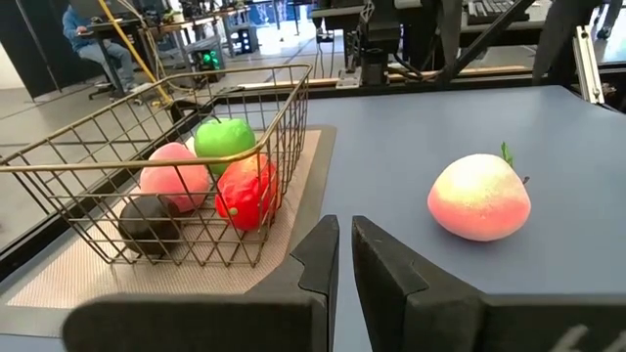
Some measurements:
If the photo were cut vertically halfway between the peach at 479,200 and the small dark round fruit at 151,205, would the peach be on the right or left piece? Right.
Reading the objects left to right like words in a sentence, does the small dark round fruit at 151,205 come after or before the peach? Before.
If a robot cleared objects in order of distance from the camera, nearest first, would the green apple be cleared before the peach? No.
